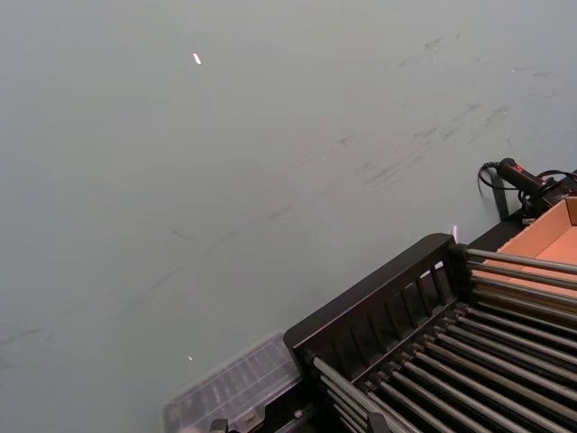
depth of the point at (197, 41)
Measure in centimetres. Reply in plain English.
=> The point at (197, 41) lies at roughly 36.4 cm from the camera.
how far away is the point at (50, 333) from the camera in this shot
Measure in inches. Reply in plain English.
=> The z-distance from the camera to the point at (50, 333) is 14.3 in.
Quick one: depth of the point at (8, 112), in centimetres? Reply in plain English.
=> From where the picture was taken, the point at (8, 112) is about 32.4 cm away.
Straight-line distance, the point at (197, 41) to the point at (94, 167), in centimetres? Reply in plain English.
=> The straight-line distance between the point at (197, 41) and the point at (94, 167) is 16.4 cm.
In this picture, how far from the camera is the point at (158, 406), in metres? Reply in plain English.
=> Looking through the camera, the point at (158, 406) is about 0.412 m away.
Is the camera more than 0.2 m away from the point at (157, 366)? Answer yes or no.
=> yes
